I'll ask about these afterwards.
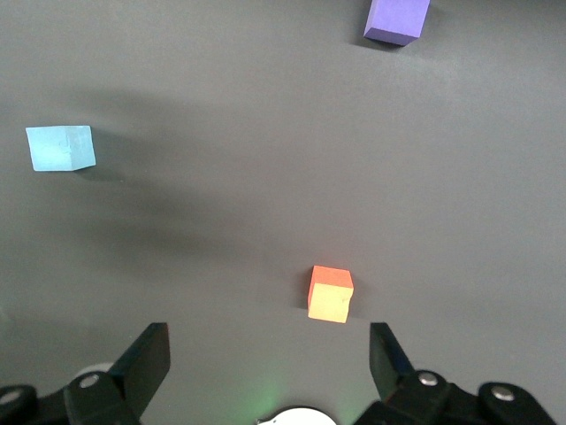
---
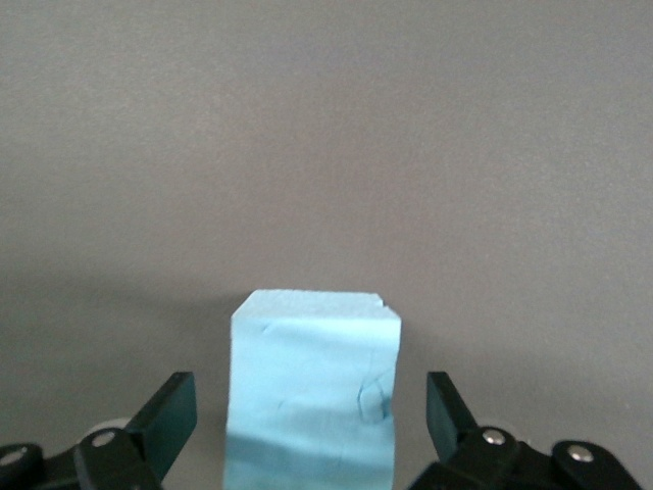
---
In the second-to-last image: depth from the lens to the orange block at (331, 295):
52.7 cm
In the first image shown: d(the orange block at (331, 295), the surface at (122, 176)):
38.3 cm
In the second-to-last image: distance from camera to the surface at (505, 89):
48.5 cm
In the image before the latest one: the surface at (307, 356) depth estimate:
62.8 cm
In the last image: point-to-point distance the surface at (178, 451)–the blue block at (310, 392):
5.2 cm
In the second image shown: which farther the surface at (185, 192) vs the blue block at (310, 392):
The surface at (185, 192)
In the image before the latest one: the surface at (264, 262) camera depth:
57.9 cm
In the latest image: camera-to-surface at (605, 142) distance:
19.6 cm
